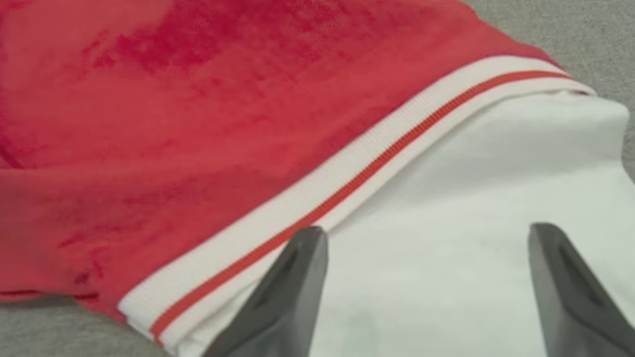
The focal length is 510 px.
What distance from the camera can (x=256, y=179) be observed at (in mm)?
151

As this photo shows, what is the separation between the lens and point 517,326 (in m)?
0.119

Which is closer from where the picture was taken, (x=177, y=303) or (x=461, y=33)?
(x=177, y=303)

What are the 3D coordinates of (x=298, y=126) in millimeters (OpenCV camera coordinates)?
(-6, -17, 167)

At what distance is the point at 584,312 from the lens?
0.074m

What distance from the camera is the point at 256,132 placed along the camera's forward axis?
17.0 centimetres

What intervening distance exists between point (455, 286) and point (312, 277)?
5.0cm

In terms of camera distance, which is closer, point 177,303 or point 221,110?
point 177,303

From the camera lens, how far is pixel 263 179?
0.151 meters

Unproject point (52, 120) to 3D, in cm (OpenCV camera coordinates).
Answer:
(-9.0, -2.0, 19.2)

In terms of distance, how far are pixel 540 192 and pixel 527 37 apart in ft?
0.278

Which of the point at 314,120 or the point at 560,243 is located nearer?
the point at 560,243

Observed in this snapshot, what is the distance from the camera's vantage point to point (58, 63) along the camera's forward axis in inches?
8.41

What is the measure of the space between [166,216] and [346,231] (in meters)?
0.050

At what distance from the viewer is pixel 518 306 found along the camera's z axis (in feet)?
0.401

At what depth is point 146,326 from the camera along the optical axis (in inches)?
5.19

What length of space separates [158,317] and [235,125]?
6.9 cm

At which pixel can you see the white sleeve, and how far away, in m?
(472,293), 0.127 m
